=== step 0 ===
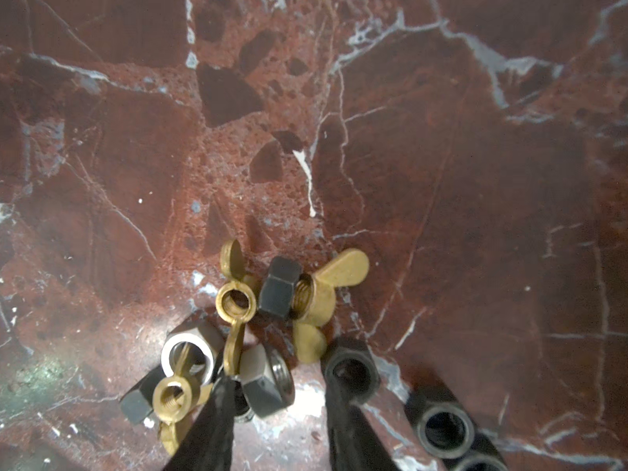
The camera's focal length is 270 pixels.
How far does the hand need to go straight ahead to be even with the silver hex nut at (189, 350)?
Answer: 0.017 m
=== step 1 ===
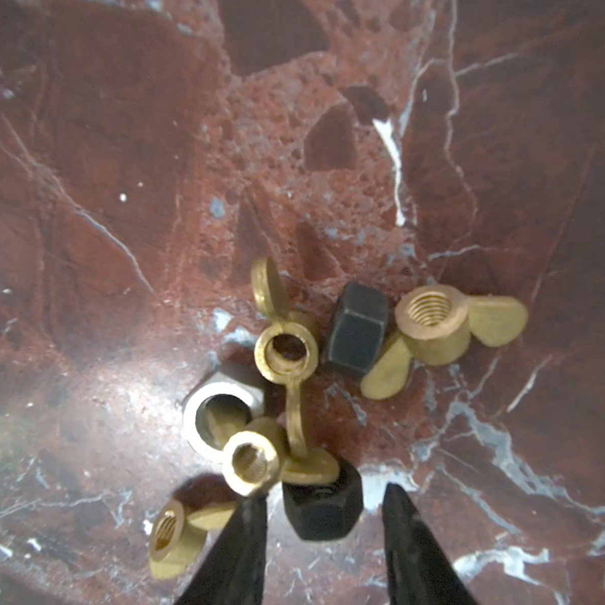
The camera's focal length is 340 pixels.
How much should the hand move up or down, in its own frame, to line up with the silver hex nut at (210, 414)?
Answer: up: 0.019 m
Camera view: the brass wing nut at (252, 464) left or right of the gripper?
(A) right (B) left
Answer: B
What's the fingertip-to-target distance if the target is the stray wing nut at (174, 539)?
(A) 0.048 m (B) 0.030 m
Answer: A
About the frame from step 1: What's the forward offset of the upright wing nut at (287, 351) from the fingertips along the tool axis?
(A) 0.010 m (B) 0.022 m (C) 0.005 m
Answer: B
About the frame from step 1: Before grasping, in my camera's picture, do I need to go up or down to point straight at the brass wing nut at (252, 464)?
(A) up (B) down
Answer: A
